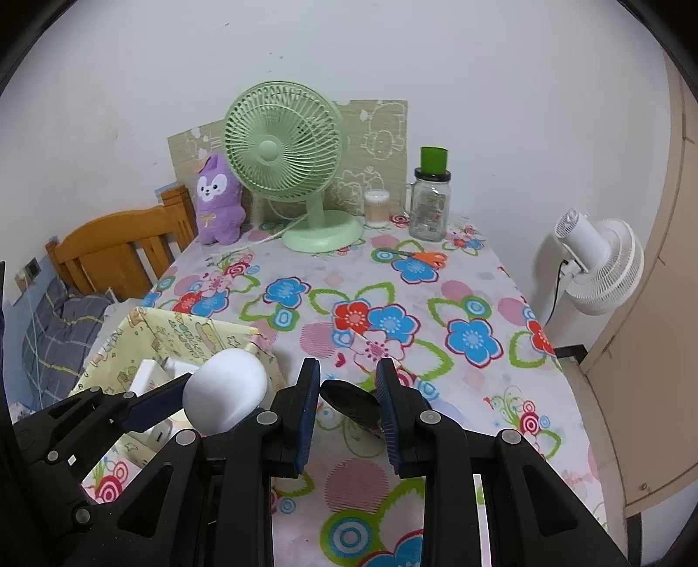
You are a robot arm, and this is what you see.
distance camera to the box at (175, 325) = 0.252 m
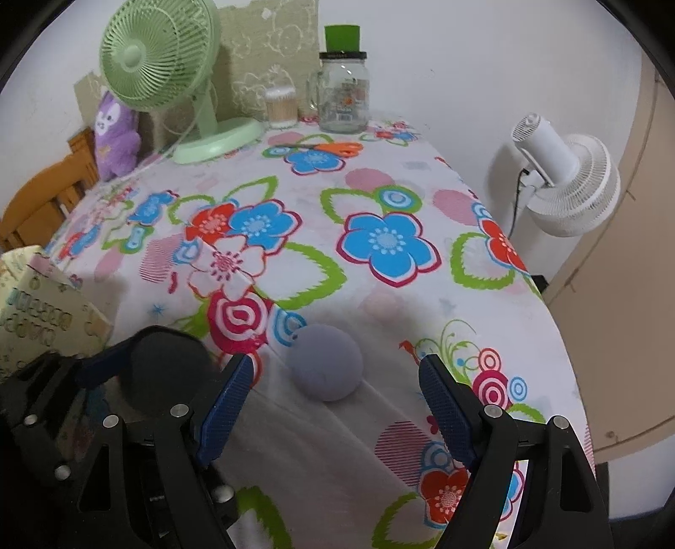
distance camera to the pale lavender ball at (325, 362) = 0.141 m
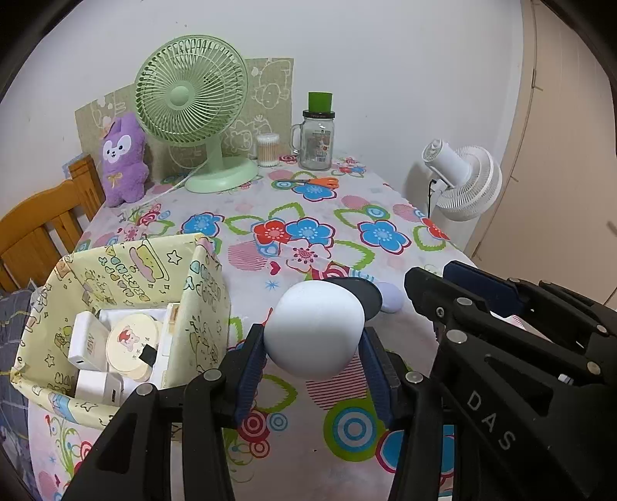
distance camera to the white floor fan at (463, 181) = 0.605 m
